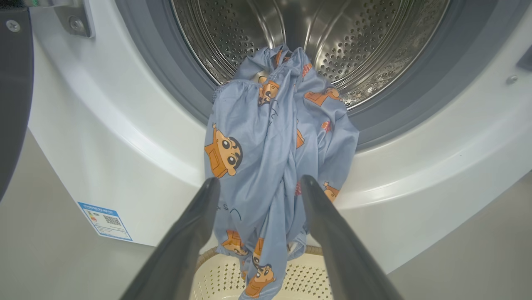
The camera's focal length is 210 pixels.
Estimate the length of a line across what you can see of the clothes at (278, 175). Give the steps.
Real size: about 16.3 cm
Edges: (203, 158), (340, 189)
Apparent size = sqrt((340 - 203)^2 + (189 - 158)^2) = 140 px
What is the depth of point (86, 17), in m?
0.175
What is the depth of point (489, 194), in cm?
23.9
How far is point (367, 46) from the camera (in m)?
0.498
